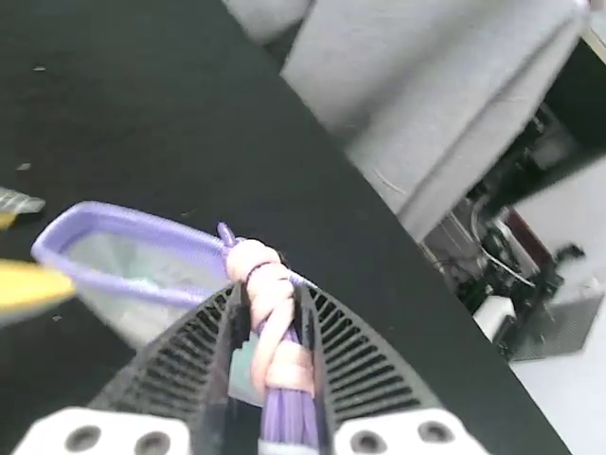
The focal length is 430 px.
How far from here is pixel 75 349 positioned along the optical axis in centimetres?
32.5

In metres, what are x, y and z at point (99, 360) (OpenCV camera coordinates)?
(-0.162, 0.102, 0.330)

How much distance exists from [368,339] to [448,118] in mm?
554

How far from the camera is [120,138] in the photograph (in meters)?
0.390

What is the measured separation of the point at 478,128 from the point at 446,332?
0.309 metres

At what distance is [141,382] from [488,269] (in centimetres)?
134.6

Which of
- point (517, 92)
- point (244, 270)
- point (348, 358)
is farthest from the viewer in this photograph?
point (517, 92)

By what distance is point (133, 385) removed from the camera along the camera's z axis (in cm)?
8.7

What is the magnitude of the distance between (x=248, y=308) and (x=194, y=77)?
388 millimetres

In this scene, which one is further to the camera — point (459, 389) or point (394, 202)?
point (394, 202)

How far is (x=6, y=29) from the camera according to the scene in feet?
1.246

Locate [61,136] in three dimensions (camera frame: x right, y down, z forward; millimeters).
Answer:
(-213, -78, 367)

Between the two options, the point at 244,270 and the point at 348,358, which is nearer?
the point at 348,358

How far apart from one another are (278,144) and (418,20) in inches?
10.35

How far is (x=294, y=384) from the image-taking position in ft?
0.344

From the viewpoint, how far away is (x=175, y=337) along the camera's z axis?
0.102 m

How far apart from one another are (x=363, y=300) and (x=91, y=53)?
35.9 centimetres

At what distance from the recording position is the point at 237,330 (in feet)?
0.389

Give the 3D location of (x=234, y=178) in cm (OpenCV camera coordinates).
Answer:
(-7.6, -4.9, 42.9)

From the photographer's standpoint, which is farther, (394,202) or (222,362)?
(394,202)

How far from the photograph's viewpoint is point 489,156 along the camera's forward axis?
0.631 metres

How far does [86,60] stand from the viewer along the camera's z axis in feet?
1.326

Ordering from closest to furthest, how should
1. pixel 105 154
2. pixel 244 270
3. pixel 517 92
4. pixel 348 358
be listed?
1. pixel 348 358
2. pixel 244 270
3. pixel 105 154
4. pixel 517 92
